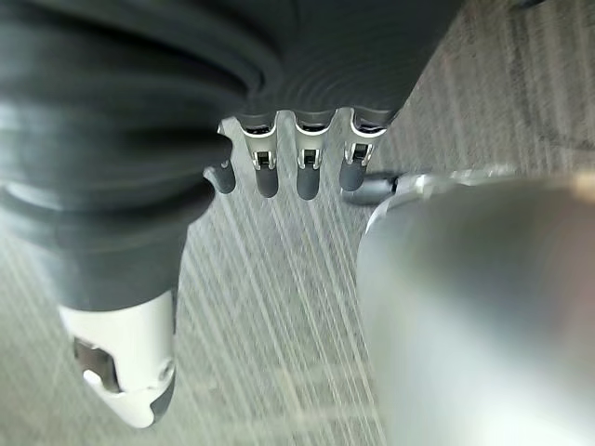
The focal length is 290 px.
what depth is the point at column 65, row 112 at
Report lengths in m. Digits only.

0.042

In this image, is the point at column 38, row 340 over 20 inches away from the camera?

yes

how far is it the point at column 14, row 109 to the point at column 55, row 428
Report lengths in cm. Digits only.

143.9

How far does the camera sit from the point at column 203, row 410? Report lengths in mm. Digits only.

840

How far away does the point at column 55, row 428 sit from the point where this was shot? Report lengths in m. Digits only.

1.033

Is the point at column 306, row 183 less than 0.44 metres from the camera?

yes

